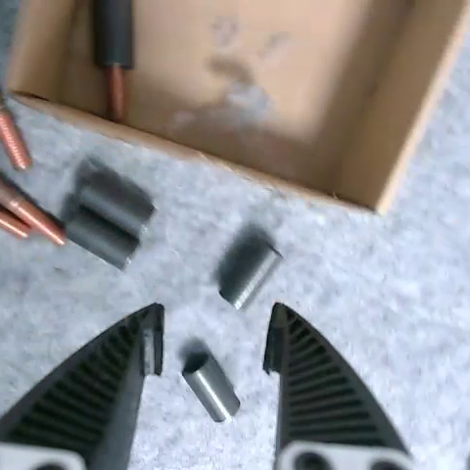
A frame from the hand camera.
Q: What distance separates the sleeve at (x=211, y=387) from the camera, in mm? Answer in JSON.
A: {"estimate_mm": 227}
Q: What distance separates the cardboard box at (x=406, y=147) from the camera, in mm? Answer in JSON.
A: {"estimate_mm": 167}
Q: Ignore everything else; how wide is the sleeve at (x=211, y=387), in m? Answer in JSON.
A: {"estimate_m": 0.019}
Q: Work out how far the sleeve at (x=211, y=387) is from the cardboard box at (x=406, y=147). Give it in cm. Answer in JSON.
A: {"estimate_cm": 14.5}
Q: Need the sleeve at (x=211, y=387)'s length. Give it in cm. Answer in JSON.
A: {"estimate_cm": 3.9}
